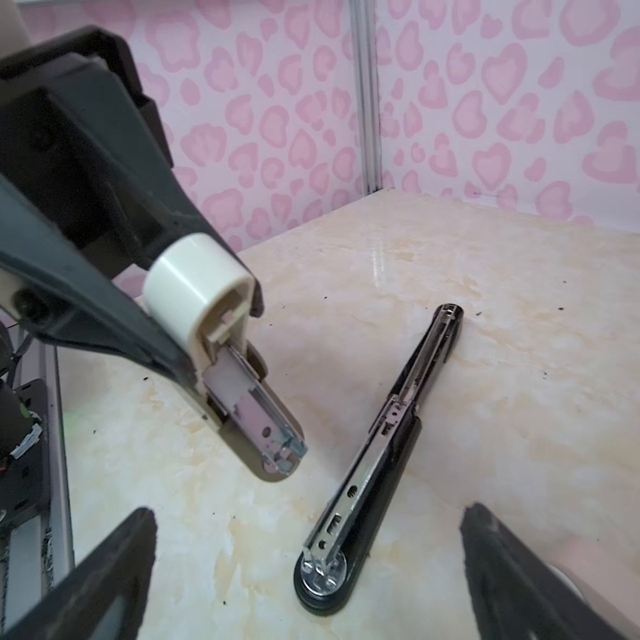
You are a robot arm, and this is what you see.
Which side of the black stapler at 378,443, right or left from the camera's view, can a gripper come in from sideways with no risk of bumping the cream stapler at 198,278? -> Right
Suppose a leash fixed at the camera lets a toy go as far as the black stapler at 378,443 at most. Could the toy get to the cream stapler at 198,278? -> Yes
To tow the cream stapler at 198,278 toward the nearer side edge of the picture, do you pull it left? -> Yes
